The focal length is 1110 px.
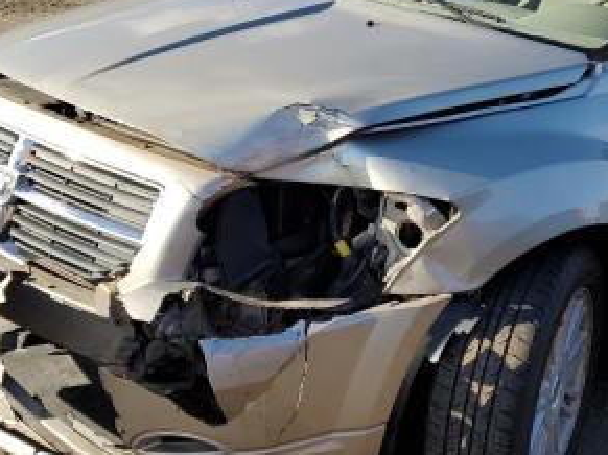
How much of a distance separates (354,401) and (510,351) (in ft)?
1.40

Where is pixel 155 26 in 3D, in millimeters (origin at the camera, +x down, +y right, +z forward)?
(-601, -439, 3325)

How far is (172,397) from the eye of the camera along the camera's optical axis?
245 cm

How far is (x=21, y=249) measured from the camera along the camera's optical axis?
2823 millimetres

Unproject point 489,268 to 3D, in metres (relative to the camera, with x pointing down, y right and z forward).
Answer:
(0.10, 0.44, 2.61)

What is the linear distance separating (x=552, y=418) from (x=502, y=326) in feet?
1.58

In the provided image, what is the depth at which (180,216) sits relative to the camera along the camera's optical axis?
248 centimetres

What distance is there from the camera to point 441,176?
2.56 meters

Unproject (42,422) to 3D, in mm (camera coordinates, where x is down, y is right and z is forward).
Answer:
(447, -595, 2644)

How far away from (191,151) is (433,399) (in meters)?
0.87

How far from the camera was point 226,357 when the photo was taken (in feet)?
7.81

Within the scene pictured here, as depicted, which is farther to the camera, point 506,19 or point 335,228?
point 506,19

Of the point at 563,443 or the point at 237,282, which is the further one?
the point at 563,443

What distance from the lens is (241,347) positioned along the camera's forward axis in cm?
239

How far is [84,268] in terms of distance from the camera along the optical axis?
8.69 feet

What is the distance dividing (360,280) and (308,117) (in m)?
0.40

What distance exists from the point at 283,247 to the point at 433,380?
503 mm

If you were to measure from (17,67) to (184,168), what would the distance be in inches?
31.1

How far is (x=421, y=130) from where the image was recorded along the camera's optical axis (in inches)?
105

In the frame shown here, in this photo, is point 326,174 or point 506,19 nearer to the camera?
point 326,174

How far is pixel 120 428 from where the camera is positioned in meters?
2.57
